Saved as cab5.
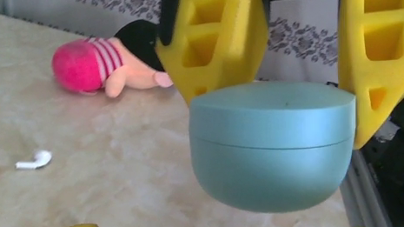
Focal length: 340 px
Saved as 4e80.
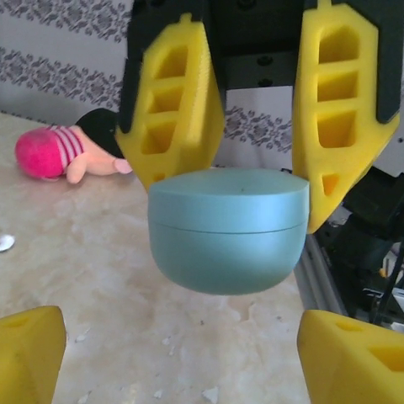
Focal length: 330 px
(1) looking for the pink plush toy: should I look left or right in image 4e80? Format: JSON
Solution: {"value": "left"}
